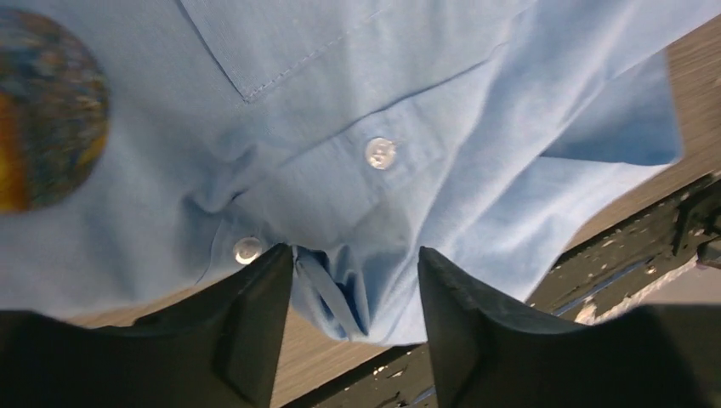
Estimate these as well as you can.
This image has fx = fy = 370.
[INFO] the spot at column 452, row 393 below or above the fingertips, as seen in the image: below
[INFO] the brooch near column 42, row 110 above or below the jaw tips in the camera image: above
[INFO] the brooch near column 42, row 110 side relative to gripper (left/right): left
